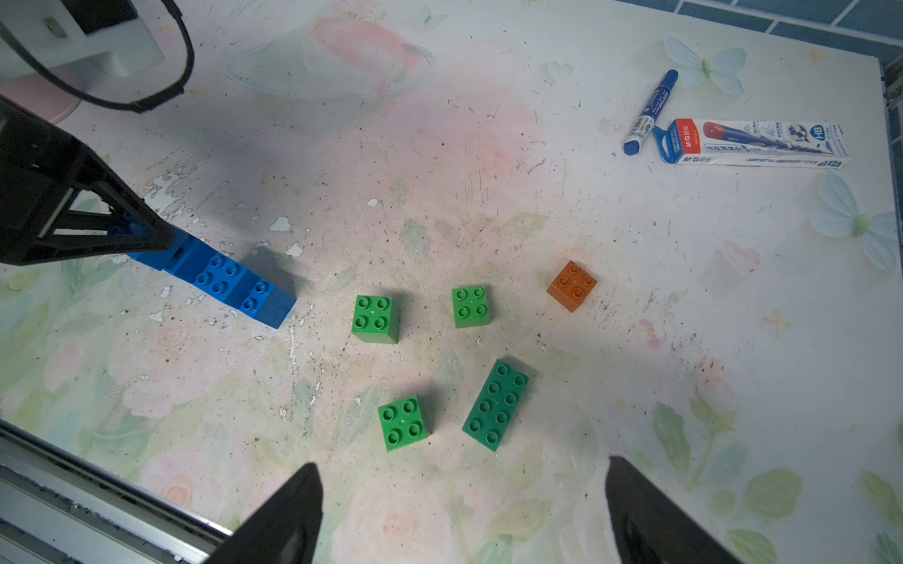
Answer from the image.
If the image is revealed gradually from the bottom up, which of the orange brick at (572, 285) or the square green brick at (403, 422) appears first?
the square green brick
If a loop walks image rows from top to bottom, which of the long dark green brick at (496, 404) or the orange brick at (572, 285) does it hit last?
the long dark green brick
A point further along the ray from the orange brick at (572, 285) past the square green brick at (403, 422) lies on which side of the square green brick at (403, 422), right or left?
left
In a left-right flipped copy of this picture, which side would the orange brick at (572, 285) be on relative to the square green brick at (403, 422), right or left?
left
